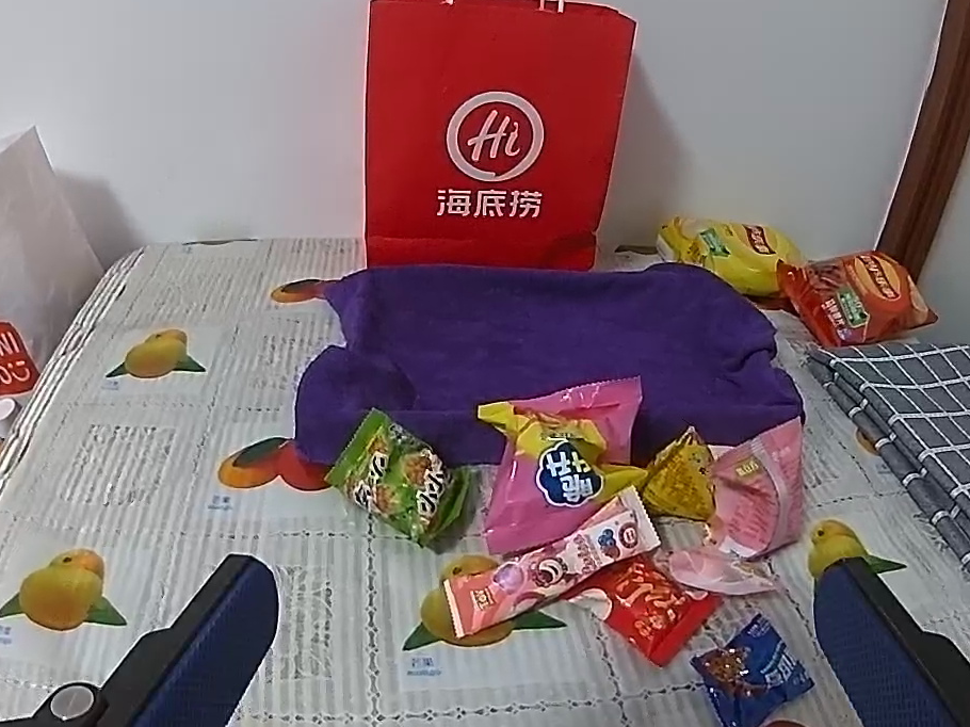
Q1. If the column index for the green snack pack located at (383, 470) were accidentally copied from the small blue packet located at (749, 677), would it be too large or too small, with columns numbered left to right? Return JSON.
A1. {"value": "too large"}

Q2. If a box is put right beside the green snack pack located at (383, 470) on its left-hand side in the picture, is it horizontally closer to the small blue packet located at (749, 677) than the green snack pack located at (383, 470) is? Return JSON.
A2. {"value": "no"}

